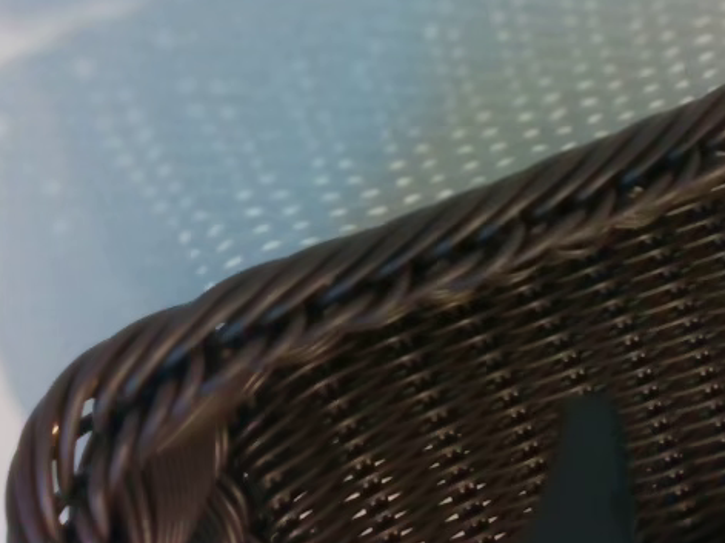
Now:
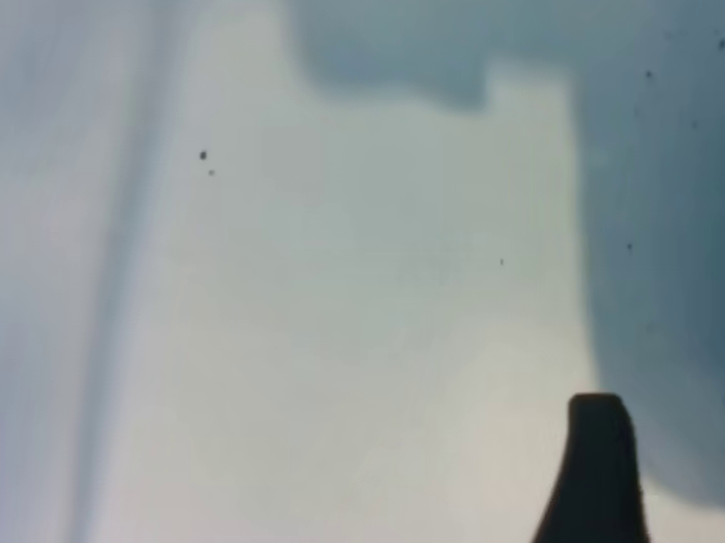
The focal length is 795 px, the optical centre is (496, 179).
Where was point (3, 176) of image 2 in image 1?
out of view
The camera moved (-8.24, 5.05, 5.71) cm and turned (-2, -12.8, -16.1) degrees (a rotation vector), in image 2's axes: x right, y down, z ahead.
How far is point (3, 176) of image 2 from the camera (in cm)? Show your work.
In image 1: out of view, so can't triangulate
Estimated depth ≈ 19.2 cm
